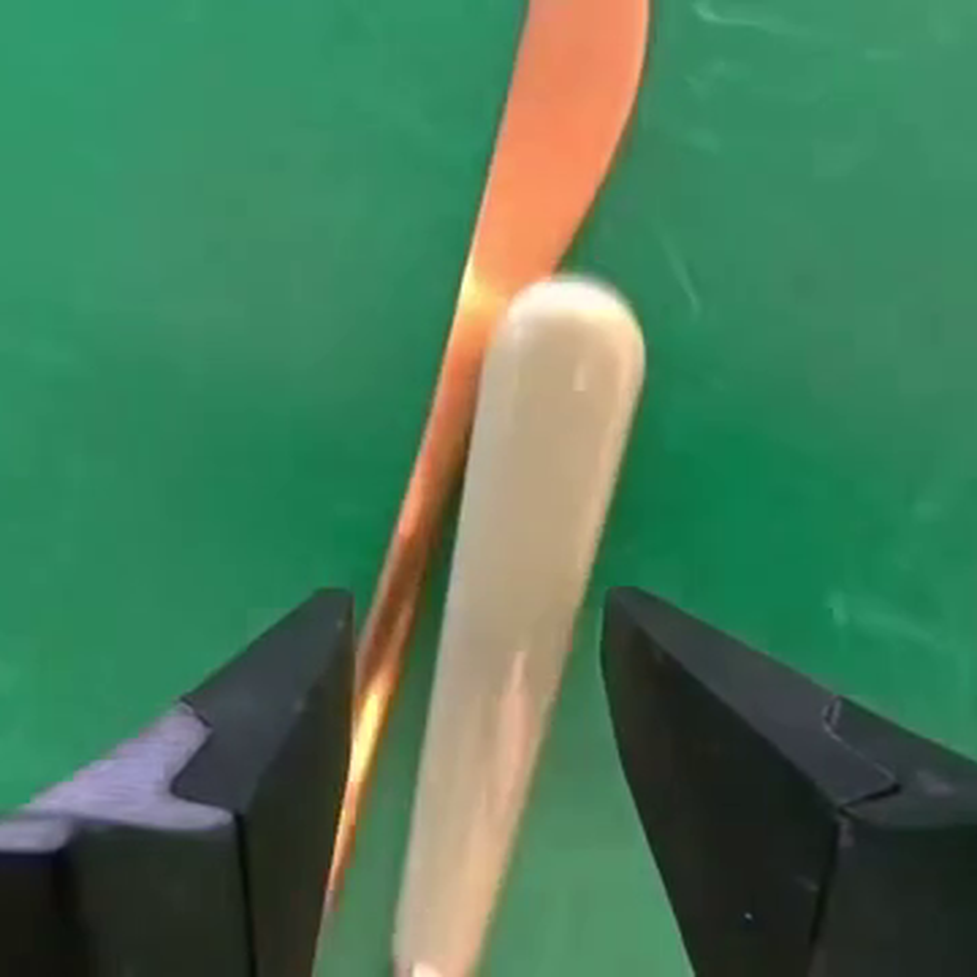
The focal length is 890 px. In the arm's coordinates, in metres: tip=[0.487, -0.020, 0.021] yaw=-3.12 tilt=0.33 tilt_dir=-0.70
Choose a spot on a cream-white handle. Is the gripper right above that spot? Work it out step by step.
Cream-white handle: at (563, 375)
Going straight down, the gripper lands at: (510, 625)
Offset right in the image ≈ 0.007 m
Offset up in the image ≈ 0.033 m
Image right, in the arm's axes = (cos(yaw), sin(yaw)) = (cos(-3.12), sin(-3.12)) = (-1.000, -0.022)
Image up, in the arm's axes = (-sin(yaw), cos(yaw)) = (0.022, -1.000)
Move = offset right × image right + offset up × image up = 0.007 × (-1.000, -0.022) + 0.033 × (0.022, -1.000) = (-0.006, -0.033) m
Target = tip + move = (0.487, -0.020) + (-0.006, -0.033) = (0.481, -0.053) m
Length of the move = √((-0.006)² + (-0.033)²) = 0.034 m
Lined up (within 0.02 m)? 0.034 ≥ 0.02, so no
